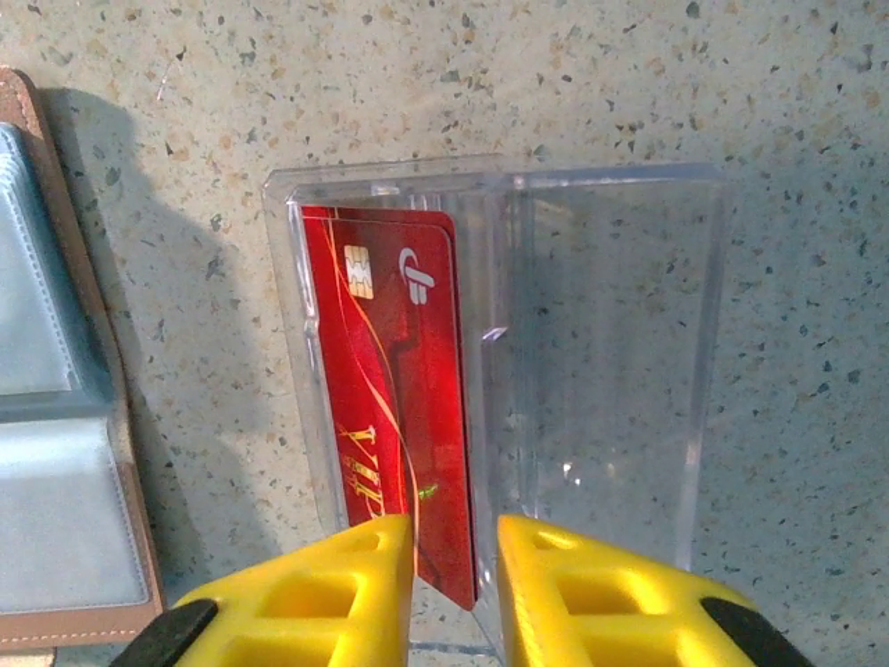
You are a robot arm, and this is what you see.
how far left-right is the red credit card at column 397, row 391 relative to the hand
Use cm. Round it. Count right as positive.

-1

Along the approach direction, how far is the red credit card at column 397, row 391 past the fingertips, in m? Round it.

0.03

